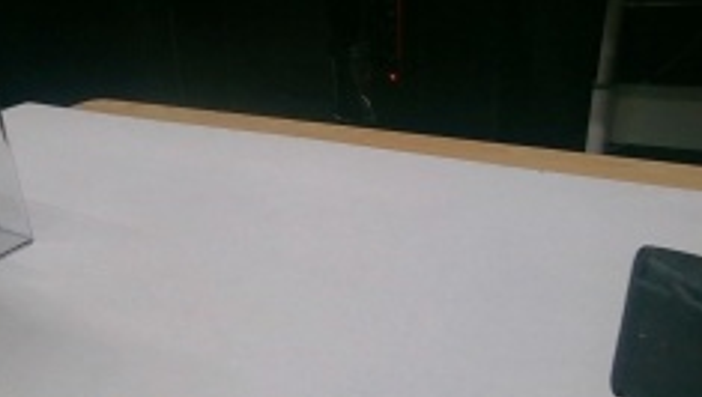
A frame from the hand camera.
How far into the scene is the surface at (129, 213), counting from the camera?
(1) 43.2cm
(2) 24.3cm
1

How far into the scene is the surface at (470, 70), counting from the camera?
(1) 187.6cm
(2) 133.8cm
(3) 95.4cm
1

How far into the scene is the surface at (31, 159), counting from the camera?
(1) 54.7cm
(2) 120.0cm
1

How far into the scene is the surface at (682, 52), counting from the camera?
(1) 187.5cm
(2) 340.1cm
1

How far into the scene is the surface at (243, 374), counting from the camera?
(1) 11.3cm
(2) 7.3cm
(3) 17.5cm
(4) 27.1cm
4

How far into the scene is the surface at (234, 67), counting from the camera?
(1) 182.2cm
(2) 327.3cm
1

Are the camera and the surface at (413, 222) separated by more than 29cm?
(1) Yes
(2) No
1

